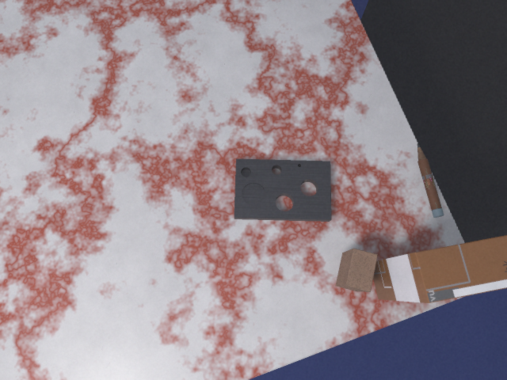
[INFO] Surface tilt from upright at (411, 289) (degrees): 0
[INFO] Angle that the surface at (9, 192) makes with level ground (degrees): 0
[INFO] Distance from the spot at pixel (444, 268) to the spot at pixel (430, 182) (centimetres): 21.1
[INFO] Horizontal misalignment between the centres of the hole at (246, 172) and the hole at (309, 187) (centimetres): 9.2
